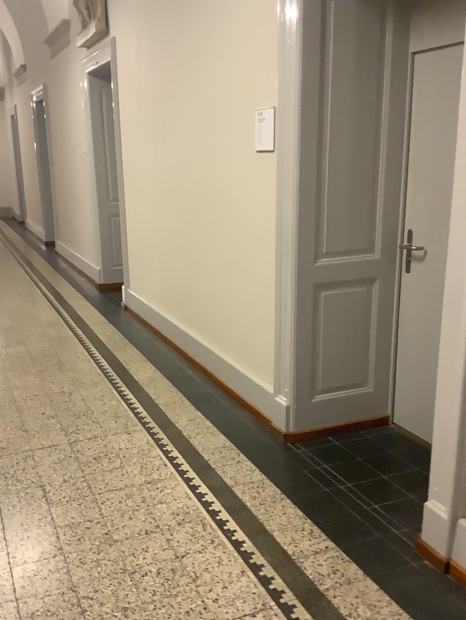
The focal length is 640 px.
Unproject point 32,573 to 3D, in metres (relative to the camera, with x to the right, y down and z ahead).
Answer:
(-0.75, 0.98, 2.35)

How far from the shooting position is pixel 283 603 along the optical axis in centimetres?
219

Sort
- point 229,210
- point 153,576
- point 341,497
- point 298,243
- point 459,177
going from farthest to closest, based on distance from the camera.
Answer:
point 229,210 > point 298,243 > point 341,497 > point 153,576 > point 459,177

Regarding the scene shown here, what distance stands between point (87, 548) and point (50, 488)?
1.78ft

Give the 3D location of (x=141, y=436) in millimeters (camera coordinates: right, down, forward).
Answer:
(-507, 703, 3523)

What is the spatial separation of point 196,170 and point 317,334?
164 cm

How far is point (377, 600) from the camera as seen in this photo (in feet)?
7.25

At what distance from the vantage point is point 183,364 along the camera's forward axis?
15.6 feet

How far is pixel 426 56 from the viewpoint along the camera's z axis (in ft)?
10.3

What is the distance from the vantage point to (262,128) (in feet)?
11.3

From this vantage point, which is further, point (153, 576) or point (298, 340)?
point (298, 340)

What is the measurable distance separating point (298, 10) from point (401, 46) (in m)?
0.55

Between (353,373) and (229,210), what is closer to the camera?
(353,373)

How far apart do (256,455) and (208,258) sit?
61.3 inches

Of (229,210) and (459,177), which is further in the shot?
(229,210)

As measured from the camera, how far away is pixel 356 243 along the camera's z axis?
11.1 feet

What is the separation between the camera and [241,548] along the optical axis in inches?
98.6

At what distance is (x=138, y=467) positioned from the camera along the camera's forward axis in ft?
10.4

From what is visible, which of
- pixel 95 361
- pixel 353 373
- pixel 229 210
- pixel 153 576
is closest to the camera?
pixel 153 576

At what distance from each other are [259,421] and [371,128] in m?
1.71

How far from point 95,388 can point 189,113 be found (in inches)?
77.6

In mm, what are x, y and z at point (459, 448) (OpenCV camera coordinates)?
(802, 494, 2288)

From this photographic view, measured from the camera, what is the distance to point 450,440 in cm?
228
